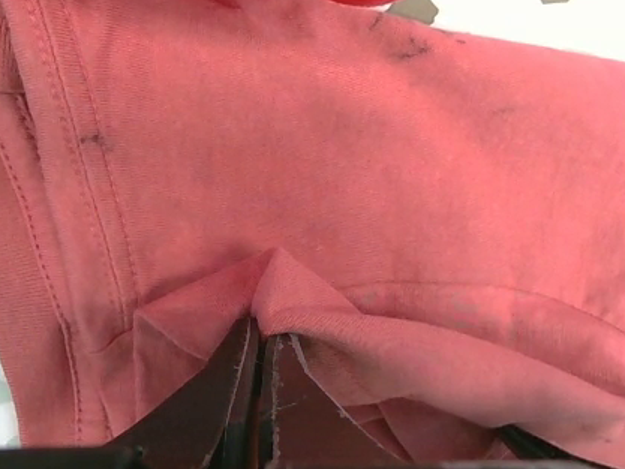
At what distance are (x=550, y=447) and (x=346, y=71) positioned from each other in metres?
0.141

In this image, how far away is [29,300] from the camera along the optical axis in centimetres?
15.0

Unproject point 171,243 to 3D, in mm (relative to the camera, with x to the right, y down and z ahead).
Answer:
(-39, 2, 161)

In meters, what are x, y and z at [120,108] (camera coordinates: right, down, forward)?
(-0.047, -0.031, 0.142)

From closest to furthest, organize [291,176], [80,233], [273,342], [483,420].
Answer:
[273,342]
[80,233]
[291,176]
[483,420]

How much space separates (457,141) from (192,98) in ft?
0.278

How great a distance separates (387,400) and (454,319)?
0.116 feet

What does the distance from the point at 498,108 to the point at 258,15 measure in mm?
82

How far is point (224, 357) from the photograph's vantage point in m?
0.112

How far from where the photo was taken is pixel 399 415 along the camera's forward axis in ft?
0.631

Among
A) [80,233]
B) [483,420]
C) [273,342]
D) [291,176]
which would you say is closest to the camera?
[273,342]

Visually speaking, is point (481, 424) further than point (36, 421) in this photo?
Yes

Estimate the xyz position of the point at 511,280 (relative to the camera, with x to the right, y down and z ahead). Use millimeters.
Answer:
(69, 16, 203)

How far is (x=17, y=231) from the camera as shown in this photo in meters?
0.147

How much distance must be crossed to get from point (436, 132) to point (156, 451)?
13.9 cm

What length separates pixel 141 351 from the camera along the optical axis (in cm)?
15.7

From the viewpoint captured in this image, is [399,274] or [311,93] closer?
[311,93]

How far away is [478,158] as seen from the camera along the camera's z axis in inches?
7.48

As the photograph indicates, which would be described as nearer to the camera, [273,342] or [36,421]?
[273,342]

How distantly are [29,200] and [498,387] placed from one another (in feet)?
0.485

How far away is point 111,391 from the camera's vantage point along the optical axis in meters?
0.160

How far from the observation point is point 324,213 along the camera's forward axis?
6.93 inches

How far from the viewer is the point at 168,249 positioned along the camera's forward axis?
160mm
